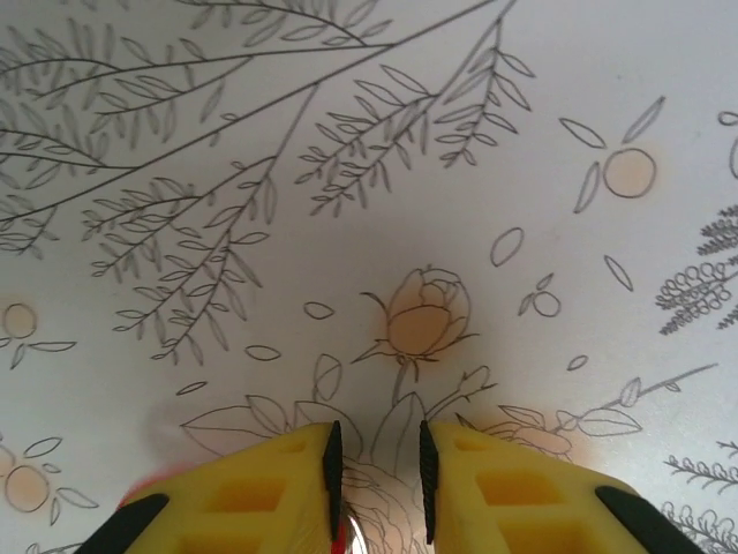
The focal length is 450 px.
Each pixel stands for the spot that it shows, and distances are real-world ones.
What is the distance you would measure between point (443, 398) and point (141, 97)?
0.087 metres

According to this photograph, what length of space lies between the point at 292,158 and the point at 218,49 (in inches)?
1.00

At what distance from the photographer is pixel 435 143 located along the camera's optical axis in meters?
0.085

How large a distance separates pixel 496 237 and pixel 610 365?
3.4 cm

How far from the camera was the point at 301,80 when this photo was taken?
0.283ft

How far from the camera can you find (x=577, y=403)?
90mm

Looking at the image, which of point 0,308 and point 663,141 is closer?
point 663,141

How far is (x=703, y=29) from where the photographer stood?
7.7cm

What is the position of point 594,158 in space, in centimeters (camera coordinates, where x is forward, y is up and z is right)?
(8.3, 2.2, 4.1)

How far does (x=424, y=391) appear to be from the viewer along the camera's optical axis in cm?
9.3

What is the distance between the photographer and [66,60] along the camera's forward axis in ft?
0.296

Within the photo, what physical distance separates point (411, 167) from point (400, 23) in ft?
0.086

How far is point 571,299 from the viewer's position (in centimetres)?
8.7

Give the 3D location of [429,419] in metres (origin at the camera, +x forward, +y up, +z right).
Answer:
(0.094, -0.030, 0.012)

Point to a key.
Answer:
[339, 540]

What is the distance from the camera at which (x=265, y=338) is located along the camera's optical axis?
9.5 cm
